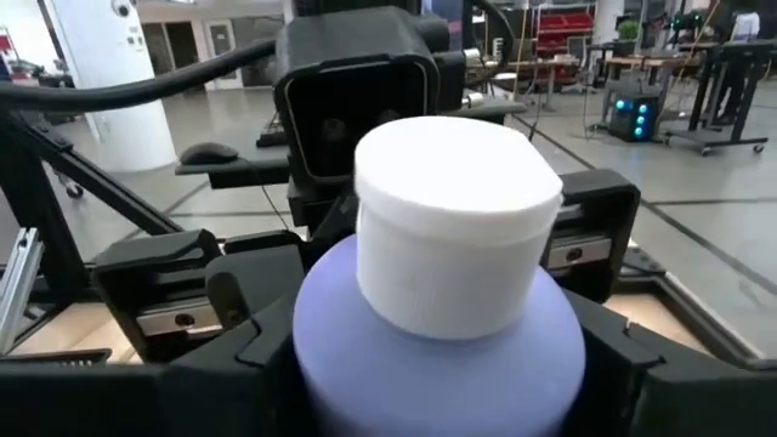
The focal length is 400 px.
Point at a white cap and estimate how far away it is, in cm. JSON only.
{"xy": [457, 182], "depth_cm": 5.2}
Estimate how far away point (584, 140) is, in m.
4.215
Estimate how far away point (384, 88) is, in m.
0.120
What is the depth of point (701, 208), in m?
2.592
